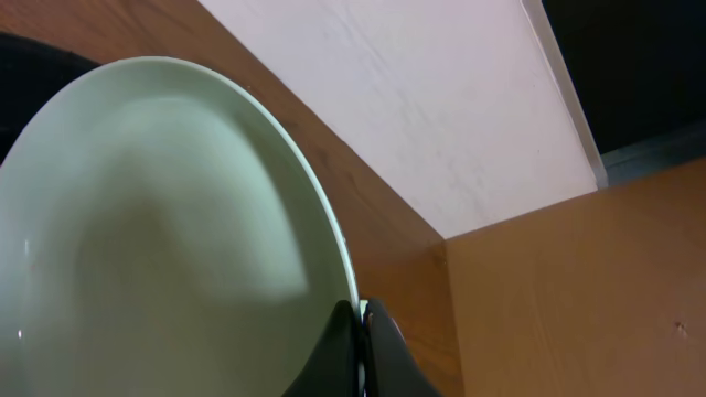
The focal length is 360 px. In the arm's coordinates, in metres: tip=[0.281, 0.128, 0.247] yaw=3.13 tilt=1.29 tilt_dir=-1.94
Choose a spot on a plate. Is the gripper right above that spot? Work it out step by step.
Plate: pixel (178, 277)
Spot straight below the gripper: (167, 378)
Offset right in the image ≈ -0.016 m, after correcting for the viewing angle (in raw pixels, the point is right of the landing spot)
Offset up in the image ≈ 0.032 m
Image right, in the arm's axes = (cos(yaw), sin(yaw)) = (cos(3.13), sin(3.13)) = (-1.000, 0.012)
Image up, in the arm's axes = (-sin(yaw), cos(yaw)) = (-0.012, -1.000)
Move = offset right · image right + offset up · image up = -0.016 · (-1.000, 0.012) + 0.032 · (-0.012, -1.000) = (0.016, -0.032) m
New position = tip + move = (0.281, 0.128) + (0.016, -0.032) = (0.297, 0.096) m
Distance to move = √(0.016² + (-0.032)²) = 0.036 m
Lined up (within 0.02 m)? 0.036 ≥ 0.02, so no
